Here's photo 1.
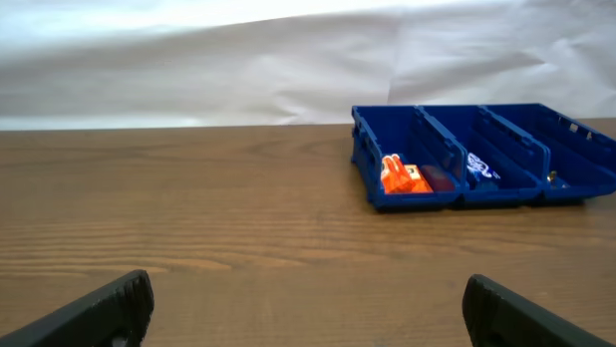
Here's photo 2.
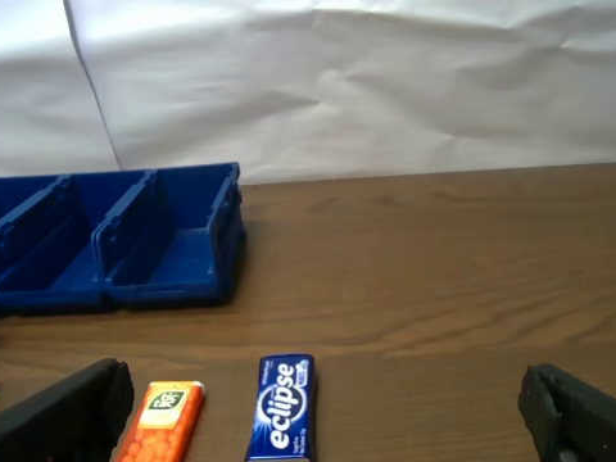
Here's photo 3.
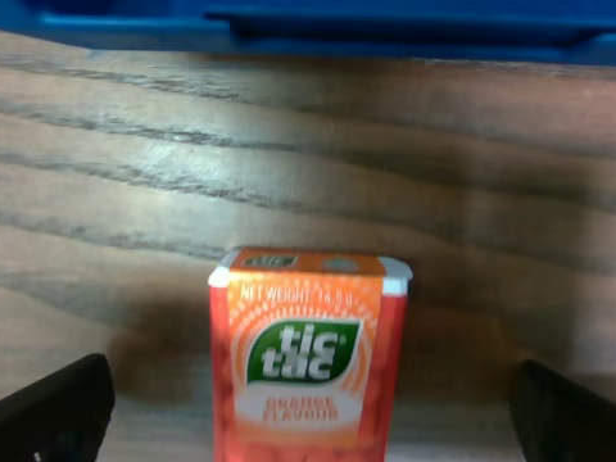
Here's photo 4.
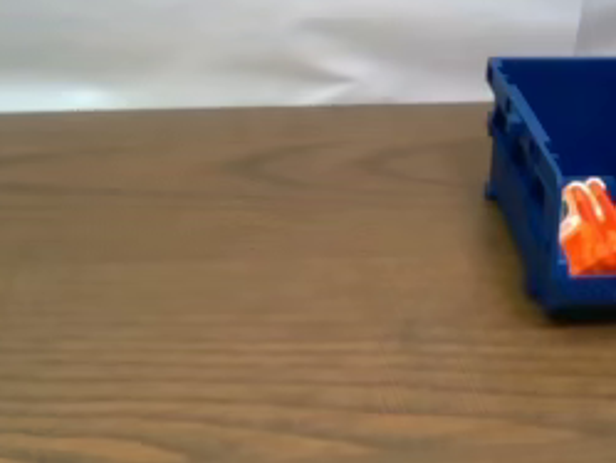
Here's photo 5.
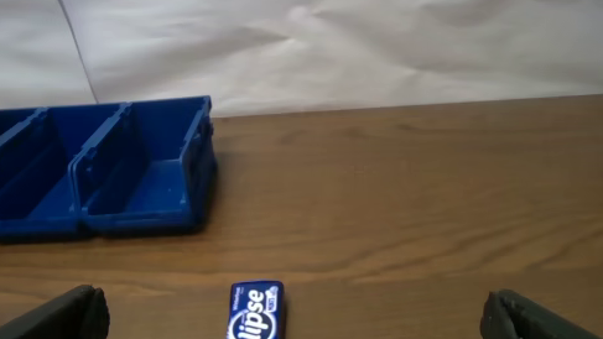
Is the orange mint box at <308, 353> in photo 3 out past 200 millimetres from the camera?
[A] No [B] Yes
A
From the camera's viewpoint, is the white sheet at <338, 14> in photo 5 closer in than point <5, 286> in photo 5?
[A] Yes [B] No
B
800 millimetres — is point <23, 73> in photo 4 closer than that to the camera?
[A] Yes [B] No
A
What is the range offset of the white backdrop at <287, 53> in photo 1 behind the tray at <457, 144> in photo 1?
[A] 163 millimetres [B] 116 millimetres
A
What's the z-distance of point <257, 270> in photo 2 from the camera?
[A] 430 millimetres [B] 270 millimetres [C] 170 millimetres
A
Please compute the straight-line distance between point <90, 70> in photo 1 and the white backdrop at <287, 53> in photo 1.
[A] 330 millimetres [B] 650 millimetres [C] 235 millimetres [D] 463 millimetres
A
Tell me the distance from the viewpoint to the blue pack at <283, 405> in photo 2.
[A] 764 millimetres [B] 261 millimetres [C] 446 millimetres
B
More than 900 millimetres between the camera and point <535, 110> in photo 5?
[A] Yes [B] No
B
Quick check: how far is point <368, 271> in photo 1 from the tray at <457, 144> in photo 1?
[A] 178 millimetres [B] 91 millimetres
A
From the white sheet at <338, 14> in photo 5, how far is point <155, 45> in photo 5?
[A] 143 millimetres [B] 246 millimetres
B
